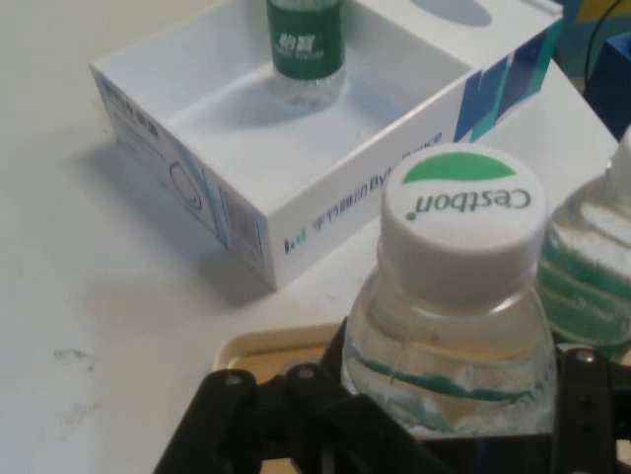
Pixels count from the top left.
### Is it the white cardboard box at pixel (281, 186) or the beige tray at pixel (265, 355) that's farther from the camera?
The white cardboard box

